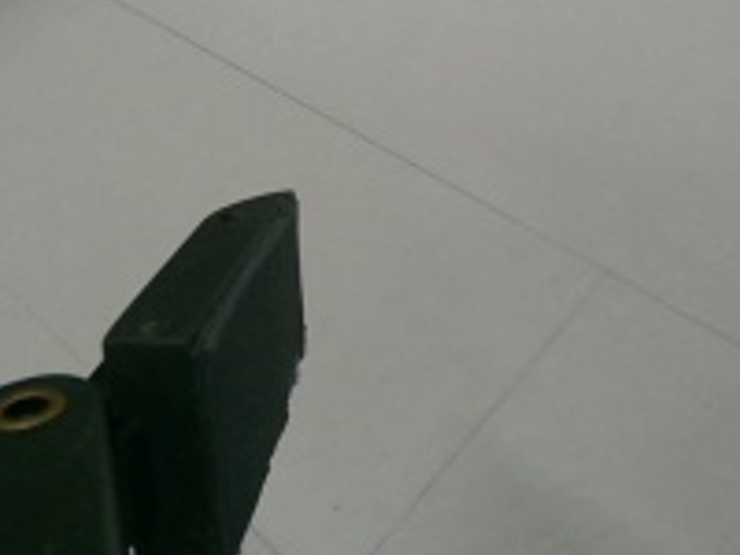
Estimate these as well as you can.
(1) Is the surface at x=601, y=501 at a shallower depth than the surface at x=38, y=231?
Solution: yes
(2) Is the surface at x=179, y=479 at a shallower depth than the surface at x=323, y=61?
Solution: yes
(3) Is the surface at x=593, y=323 at a shallower depth than the surface at x=468, y=79?
Solution: yes
